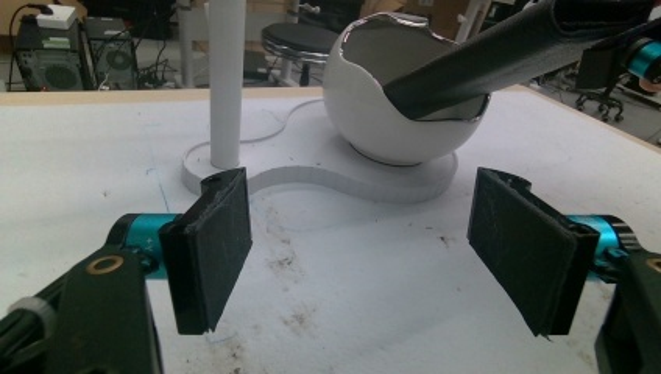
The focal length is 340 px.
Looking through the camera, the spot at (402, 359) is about 6.6 inches away.
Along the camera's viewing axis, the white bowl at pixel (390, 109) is 9.3 inches out.
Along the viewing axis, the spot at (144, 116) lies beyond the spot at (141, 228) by 9.0 inches.
